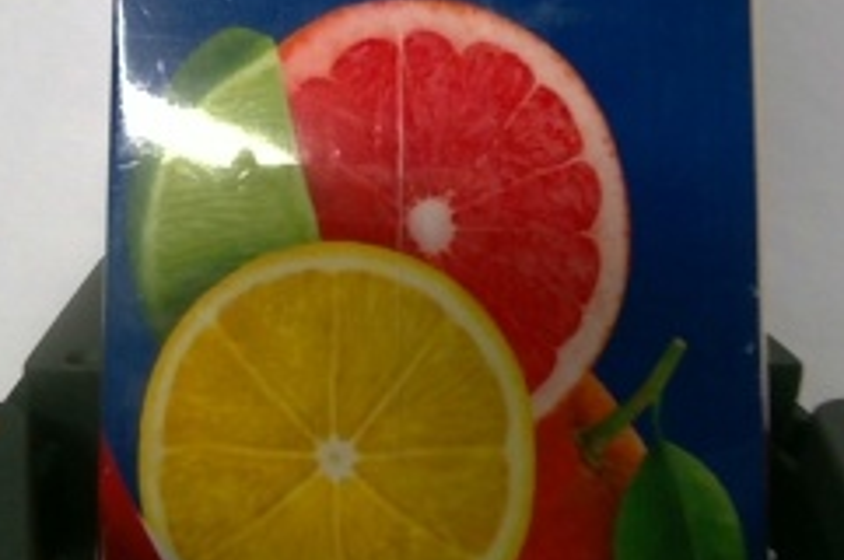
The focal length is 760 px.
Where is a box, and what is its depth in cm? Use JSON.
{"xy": [418, 281], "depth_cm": 6.8}
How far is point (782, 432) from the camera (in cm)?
7.3
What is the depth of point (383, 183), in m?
0.07
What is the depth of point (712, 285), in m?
0.07
